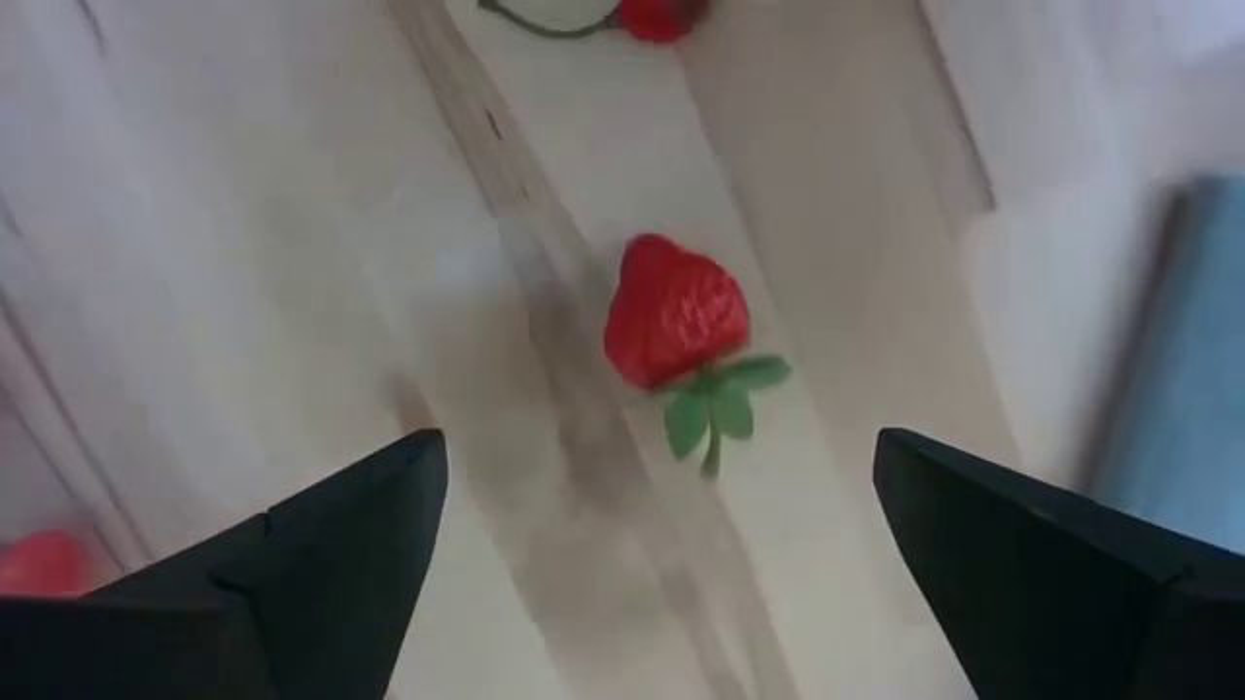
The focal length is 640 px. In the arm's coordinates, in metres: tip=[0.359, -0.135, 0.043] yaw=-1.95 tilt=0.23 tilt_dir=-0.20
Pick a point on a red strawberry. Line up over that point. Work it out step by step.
Red strawberry: pixel (674, 315)
Going straight down, the gripper lands at: (676, 419)
Error right in the image ≈ 0.000 m
Error up in the image ≈ 0.022 m
Image right, in the arm's axes = (cos(yaw), sin(yaw)) = (cos(-1.95), sin(-1.95)) = (-0.370, -0.929)
Image up, in the arm's axes = (-sin(yaw), cos(yaw)) = (0.929, -0.370)
Move = error right × image right + error up × image up = 0.000 × (-0.370, -0.929) + 0.022 × (0.929, -0.370) = (0.020, -0.008) m
Goal = tip + move = (0.359, -0.135) + (0.020, -0.008) = (0.379, -0.143) m
Distance to move = √(0.020² + (-0.008)²) = 0.022 m
Already lined up (within 0.02 m)? 0.022 ≥ 0.02, so no
